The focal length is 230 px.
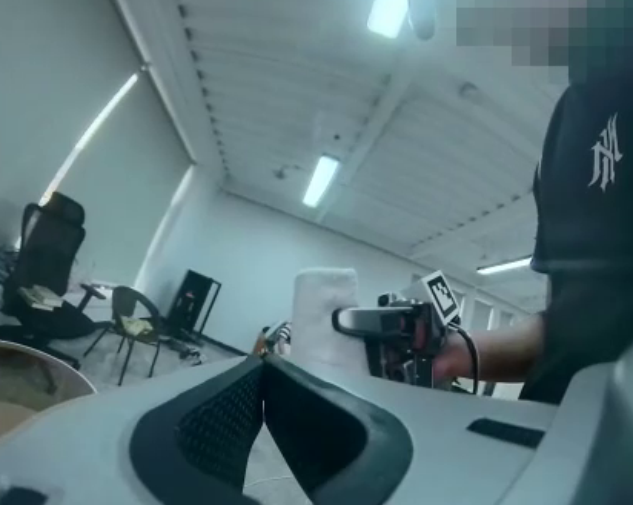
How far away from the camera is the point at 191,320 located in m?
3.156

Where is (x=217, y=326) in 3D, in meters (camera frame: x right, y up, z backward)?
(-1.695, -1.340, -3.745)

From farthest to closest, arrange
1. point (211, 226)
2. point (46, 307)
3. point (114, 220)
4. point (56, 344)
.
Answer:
point (211, 226)
point (114, 220)
point (56, 344)
point (46, 307)

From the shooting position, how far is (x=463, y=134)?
1918mm

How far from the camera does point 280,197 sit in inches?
169.32

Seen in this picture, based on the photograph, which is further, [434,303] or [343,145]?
[343,145]

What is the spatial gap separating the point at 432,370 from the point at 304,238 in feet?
13.605

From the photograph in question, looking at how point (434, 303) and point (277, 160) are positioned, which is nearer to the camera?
point (434, 303)

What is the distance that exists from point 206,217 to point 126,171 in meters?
2.237

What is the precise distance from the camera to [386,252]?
4731 mm

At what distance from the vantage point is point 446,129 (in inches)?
76.41

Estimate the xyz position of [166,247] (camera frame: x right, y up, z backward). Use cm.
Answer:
(-220.1, 4.9, -296.0)

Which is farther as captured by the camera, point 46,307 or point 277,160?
point 277,160

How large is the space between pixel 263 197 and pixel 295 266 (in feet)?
4.762

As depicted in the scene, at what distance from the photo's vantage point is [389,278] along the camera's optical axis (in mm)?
4640

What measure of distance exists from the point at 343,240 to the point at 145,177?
3546 mm

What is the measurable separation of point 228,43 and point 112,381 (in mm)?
3063

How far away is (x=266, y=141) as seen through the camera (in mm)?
2847

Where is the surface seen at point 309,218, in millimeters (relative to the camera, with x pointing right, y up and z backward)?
(-119, 633, -4349)

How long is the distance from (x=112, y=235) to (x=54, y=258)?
1092mm

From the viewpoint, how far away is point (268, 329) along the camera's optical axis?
3.898 m

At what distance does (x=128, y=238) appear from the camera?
2207 millimetres

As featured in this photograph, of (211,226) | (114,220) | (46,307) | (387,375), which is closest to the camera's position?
(387,375)
